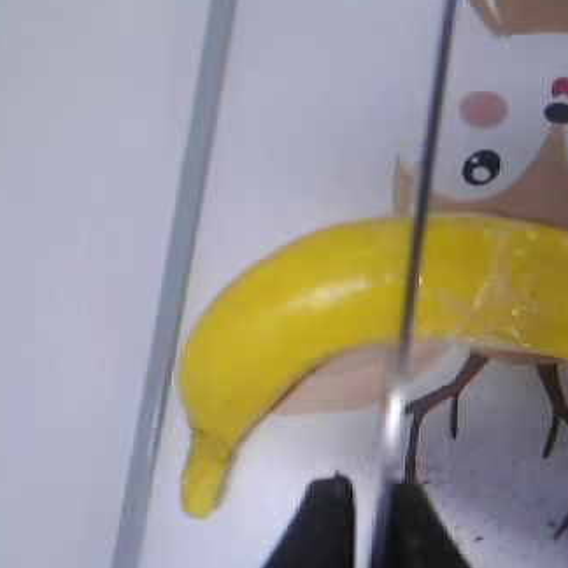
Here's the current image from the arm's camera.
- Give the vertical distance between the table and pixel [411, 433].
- 0.0 centimetres
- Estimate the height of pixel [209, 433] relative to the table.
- 2.1 centimetres
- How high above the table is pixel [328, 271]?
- 3.4 centimetres
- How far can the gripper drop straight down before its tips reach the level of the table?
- 13.4 centimetres
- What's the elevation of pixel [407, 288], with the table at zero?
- 3.5 centimetres
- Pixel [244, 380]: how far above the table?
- 2.9 centimetres
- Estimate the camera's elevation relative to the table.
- 25.3 centimetres
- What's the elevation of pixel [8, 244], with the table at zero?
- 0.0 centimetres
